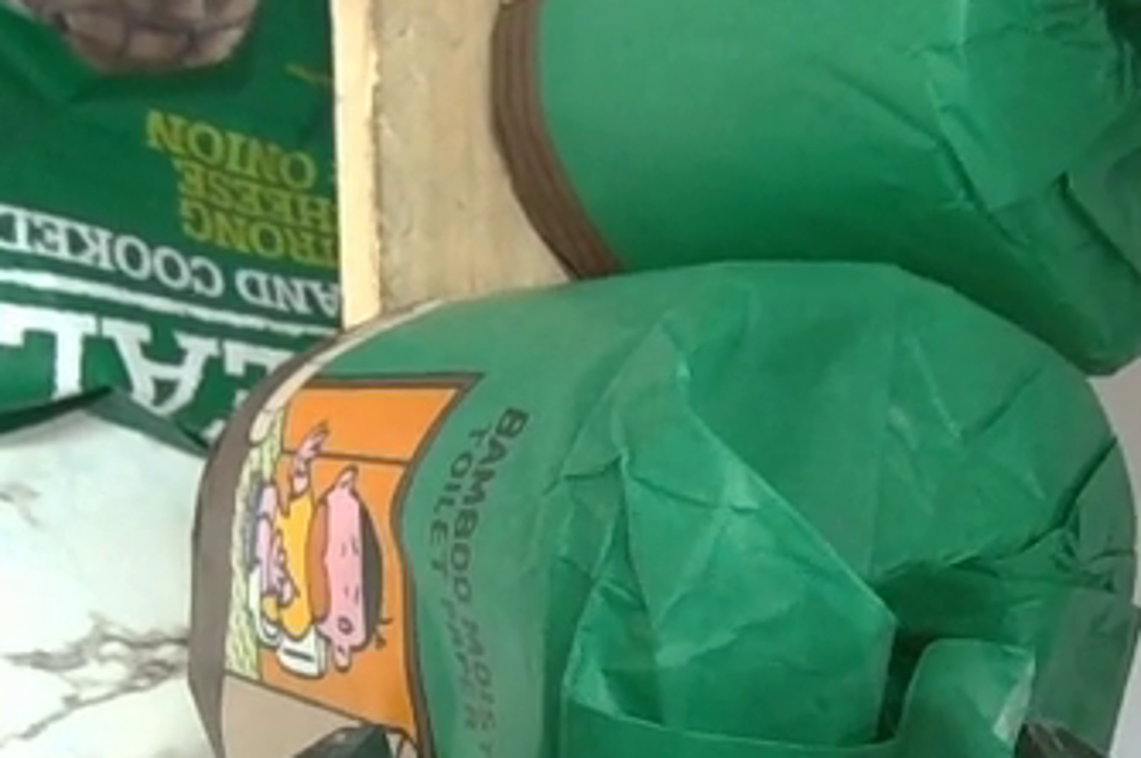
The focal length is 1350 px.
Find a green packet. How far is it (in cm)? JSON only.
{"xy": [708, 571], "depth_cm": 14.1}
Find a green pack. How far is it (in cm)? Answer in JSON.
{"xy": [951, 5], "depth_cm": 17.6}
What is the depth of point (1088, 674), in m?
0.190
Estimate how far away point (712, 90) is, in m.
0.209
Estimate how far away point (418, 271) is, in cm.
25.0
